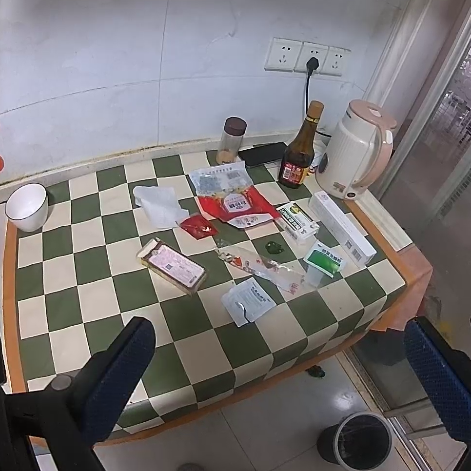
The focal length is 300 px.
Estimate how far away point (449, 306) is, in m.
0.816
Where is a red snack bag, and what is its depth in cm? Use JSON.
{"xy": [235, 205], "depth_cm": 65.2}
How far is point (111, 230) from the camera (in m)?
0.524
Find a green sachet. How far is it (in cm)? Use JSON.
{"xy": [324, 262], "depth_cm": 63.6}
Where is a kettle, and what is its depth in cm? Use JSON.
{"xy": [357, 151], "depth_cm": 66.6}
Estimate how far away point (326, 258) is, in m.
0.642
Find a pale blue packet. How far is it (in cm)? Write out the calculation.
Pixel: (250, 301)
Edges: (234, 285), (258, 318)
Apparent size = √((258 - 234)² + (318 - 285)²) = 41 px
Real size ≈ 7.5 cm
Depth = focal length × real size / apparent size = 300 × 7.5 / 41 = 54.9 cm
